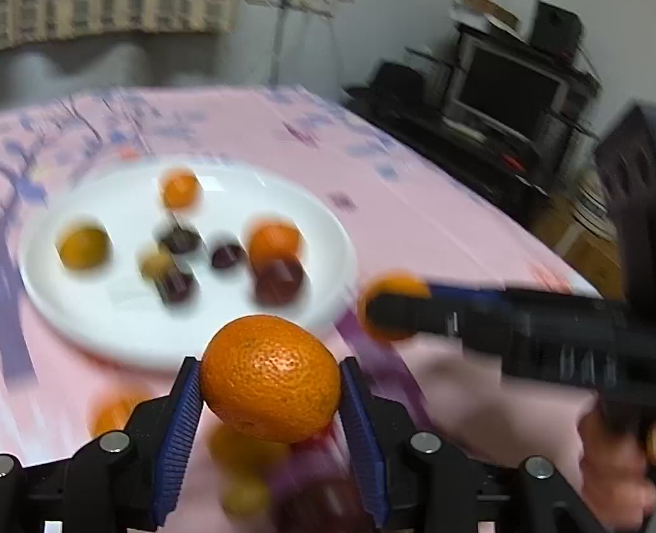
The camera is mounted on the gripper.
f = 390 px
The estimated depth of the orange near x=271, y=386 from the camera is 99 mm.
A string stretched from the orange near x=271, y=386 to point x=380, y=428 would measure 32 mm.
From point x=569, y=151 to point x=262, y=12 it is 1122 mm.
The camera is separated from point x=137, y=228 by 307 mm.
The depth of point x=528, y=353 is 103 mm.
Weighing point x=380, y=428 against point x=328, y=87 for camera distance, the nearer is point x=380, y=428.
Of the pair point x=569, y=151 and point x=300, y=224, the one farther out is point x=569, y=151.
